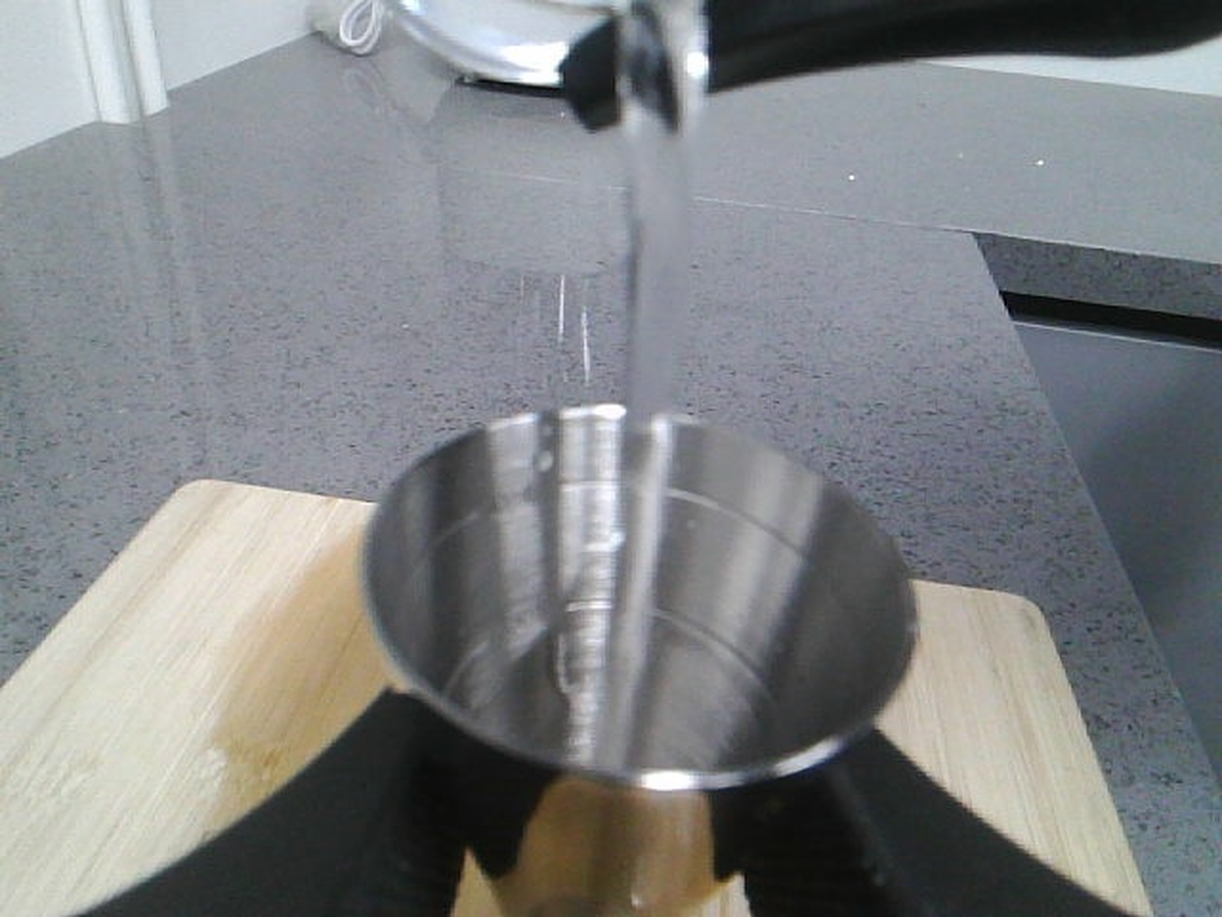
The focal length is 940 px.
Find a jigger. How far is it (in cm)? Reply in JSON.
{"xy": [642, 621], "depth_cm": 11.4}
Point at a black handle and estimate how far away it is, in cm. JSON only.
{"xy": [760, 39], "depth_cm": 8.8}
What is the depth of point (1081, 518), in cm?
37.0
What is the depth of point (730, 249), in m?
0.588
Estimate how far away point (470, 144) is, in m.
0.731
